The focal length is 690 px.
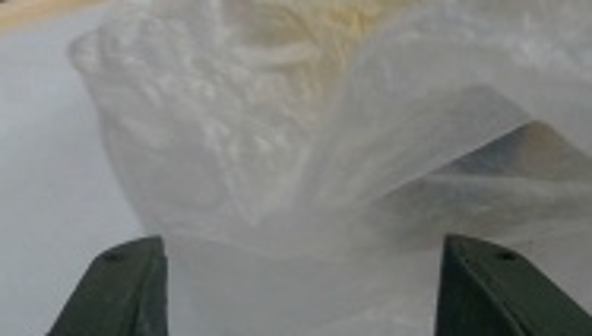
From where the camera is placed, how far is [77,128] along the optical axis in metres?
0.330

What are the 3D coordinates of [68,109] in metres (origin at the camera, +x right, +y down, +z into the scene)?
(-0.114, -0.029, 0.341)

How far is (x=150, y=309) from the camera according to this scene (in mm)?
89

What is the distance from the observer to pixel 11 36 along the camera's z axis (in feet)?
1.287

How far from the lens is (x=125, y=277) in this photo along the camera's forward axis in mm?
90

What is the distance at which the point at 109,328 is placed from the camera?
0.076 metres

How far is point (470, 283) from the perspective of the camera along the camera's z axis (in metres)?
0.092

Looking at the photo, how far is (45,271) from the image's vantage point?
25.5cm

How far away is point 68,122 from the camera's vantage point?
0.333 metres

